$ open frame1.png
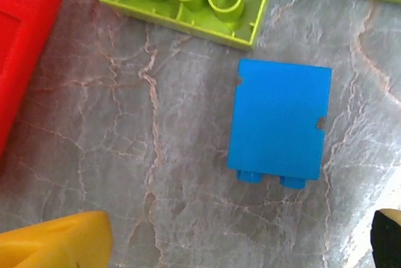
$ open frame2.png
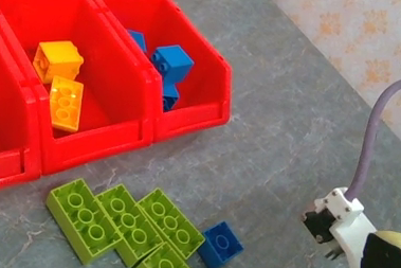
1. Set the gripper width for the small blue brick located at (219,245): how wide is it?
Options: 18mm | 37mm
37mm
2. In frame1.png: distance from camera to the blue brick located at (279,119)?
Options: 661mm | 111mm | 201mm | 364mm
111mm
